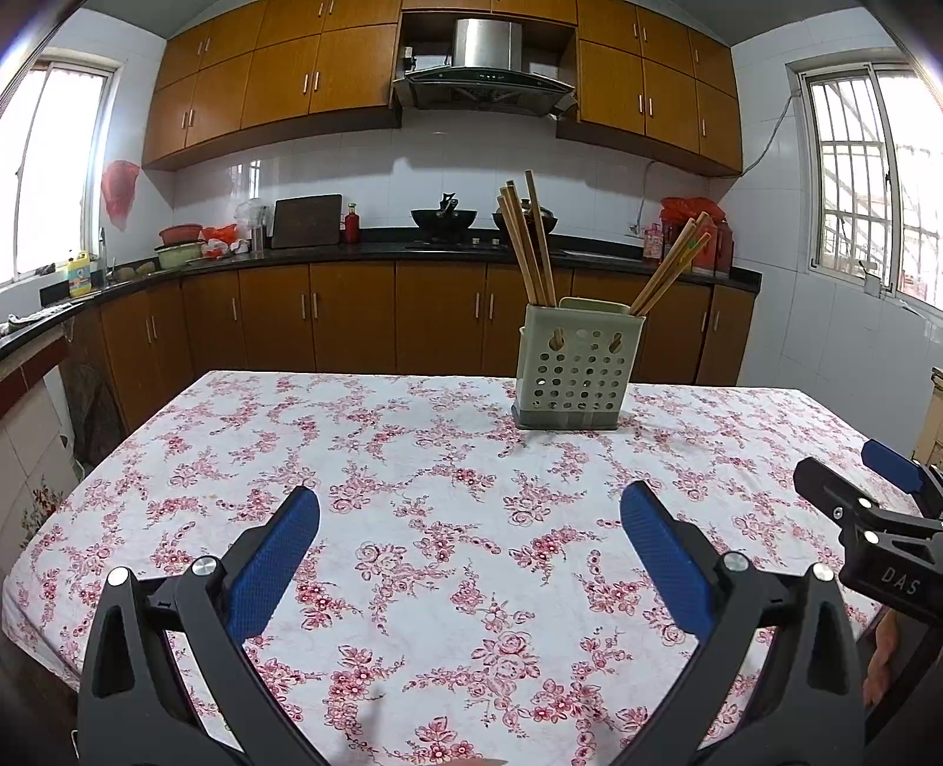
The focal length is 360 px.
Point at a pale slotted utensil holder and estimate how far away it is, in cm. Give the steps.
Pixel: (571, 386)
Edges: (571, 429), (585, 299)
Span in the image = sqrt((585 - 571)**2 + (429 - 299)**2) = 131 px
Actual span ~ 15.3 cm
Distance from the camera = focal length * actual span / span in the image = 360 * 15.3 / 131 = 42.0 cm
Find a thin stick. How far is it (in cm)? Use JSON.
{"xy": [689, 256], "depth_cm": 30.4}
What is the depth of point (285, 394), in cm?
44.1
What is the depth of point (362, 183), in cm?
172.8
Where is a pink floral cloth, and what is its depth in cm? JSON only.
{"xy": [472, 602], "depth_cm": 19.8}
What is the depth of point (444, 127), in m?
1.64
